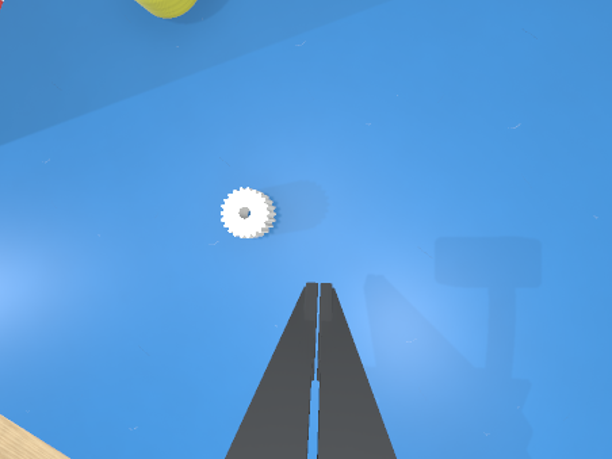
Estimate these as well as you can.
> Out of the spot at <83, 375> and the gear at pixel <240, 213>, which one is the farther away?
spot at <83, 375>
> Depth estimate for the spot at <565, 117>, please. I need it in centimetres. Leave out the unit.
21.9
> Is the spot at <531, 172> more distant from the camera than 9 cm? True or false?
true
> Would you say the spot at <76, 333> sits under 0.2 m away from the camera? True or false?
false
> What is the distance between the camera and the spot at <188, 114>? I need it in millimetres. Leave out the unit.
271
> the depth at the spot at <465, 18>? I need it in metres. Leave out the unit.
0.232
